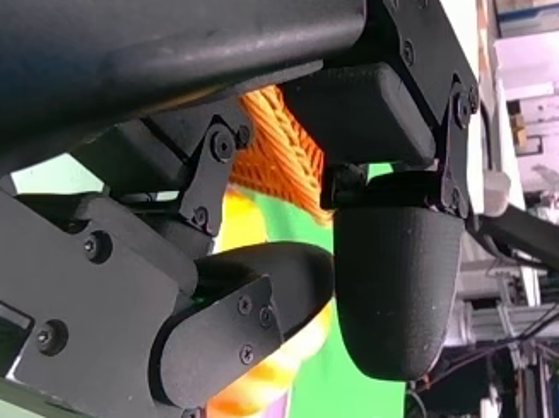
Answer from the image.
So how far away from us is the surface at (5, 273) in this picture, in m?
approx. 0.081 metres

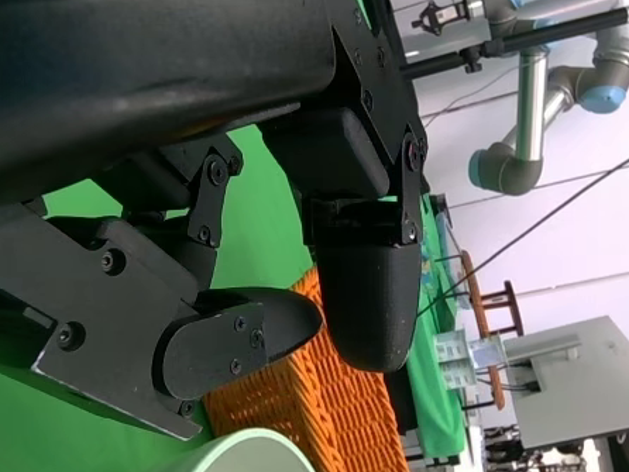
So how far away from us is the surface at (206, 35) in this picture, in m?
approx. 0.073 metres

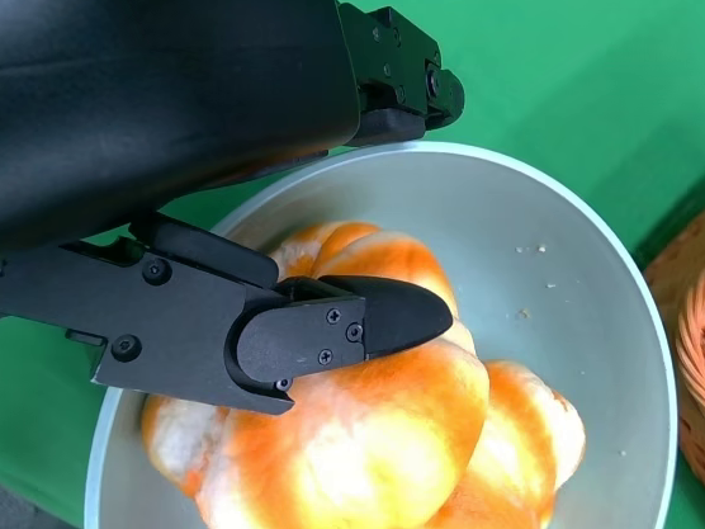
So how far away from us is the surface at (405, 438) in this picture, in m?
approx. 0.127 metres

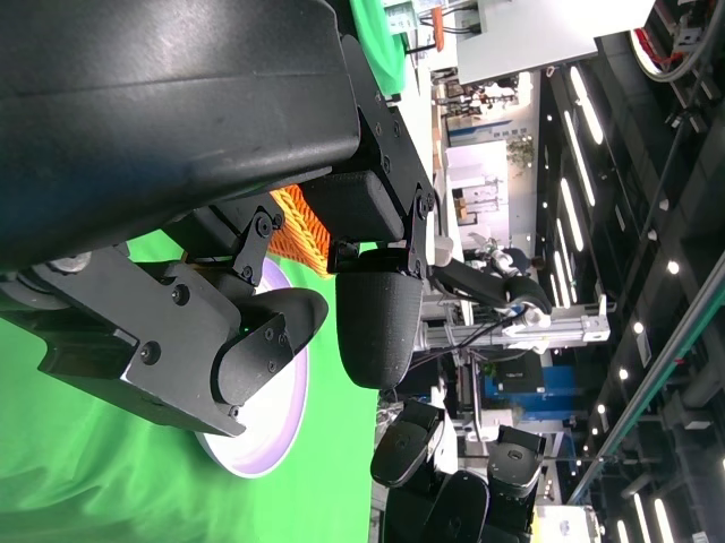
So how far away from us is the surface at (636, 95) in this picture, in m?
approx. 4.868 metres

